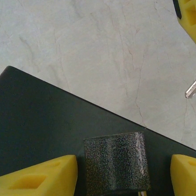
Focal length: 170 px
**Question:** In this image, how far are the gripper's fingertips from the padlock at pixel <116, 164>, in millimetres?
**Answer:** 15 millimetres

